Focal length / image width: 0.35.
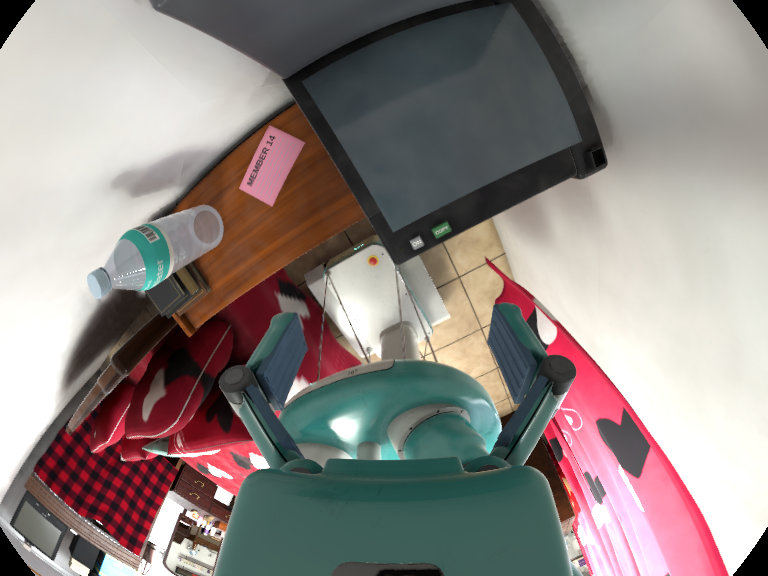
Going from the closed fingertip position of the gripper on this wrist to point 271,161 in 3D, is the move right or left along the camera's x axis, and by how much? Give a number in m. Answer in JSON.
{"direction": "left", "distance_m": 0.201}

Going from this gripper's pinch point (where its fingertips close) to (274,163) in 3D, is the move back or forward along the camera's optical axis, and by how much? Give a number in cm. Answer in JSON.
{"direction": "forward", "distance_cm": 27.6}

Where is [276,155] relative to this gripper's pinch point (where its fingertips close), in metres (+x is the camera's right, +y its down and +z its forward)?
(-0.191, -0.248, 0.270)

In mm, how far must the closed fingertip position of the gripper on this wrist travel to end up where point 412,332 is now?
1049

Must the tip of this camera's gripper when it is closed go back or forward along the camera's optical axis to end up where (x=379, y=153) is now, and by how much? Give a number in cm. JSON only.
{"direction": "forward", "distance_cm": 15.8}

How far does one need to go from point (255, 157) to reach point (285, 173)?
6.6 centimetres

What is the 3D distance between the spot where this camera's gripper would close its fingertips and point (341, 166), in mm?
239

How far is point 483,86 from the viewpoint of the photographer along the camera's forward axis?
0.254 metres

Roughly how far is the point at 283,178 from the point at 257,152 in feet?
0.233

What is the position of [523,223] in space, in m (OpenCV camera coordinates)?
(0.510, -0.236, 0.889)

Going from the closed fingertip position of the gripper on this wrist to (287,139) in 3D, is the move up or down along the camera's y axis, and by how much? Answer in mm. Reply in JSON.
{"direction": "up", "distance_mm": 272}

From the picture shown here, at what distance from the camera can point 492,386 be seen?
171.3cm

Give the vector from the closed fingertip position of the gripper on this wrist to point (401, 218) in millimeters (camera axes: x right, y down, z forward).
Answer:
(16, -105, 192)

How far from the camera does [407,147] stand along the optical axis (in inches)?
11.42

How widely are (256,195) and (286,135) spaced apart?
119 mm

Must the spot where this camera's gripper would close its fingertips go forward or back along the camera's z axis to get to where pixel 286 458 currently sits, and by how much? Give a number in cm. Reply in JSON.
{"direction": "back", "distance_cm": 6.6}

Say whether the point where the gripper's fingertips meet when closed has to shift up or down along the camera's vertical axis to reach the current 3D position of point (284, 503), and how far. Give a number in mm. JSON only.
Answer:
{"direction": "down", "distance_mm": 23}

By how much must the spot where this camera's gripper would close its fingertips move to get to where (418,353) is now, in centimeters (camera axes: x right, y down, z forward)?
(13.1, 24.1, 92.3)

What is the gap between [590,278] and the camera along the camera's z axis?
0.584m

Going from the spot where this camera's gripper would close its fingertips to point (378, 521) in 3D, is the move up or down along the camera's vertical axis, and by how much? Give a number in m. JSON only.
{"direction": "down", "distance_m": 0.023}
